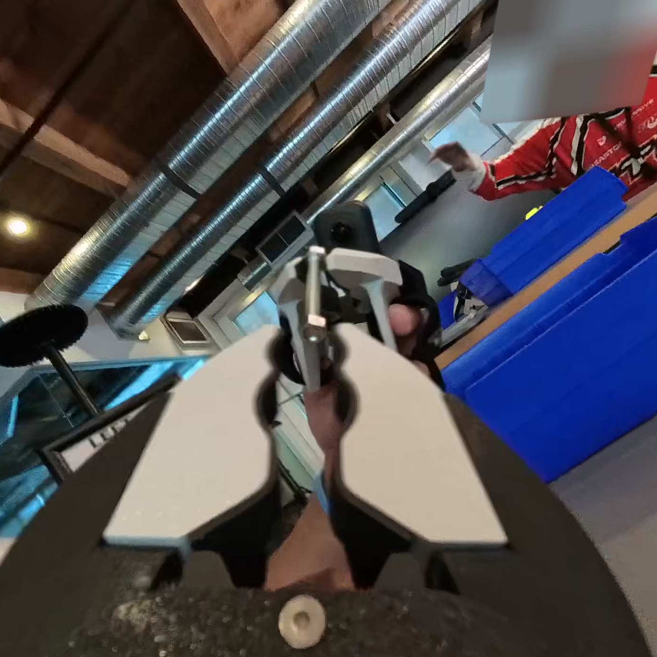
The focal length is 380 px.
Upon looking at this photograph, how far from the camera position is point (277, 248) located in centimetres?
473.5

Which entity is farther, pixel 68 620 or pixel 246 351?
pixel 246 351

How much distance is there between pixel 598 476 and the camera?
0.939 feet

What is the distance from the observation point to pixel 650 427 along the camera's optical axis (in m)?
0.300

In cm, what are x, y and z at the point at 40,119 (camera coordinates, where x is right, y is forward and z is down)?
(-155.8, 205.9, -111.3)

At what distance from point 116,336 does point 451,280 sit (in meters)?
3.505

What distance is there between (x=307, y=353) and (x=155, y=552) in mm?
135

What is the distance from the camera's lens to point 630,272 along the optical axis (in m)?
0.303

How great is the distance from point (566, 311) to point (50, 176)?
137.12 inches

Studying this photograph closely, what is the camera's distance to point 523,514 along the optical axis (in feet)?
0.219

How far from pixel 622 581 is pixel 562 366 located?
0.154 m

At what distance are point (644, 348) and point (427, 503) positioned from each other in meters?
0.326

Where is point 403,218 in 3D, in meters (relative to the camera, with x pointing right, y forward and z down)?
(0.730, 4.026, -1.092)

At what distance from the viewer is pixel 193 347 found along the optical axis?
189.57 inches

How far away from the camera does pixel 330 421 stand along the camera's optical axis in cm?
26.1

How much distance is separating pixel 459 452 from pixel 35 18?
10.107ft

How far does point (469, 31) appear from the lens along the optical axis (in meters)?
4.506

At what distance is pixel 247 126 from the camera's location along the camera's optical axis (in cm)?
283.9

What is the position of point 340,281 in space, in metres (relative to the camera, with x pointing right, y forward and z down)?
(0.004, 0.169, -0.020)
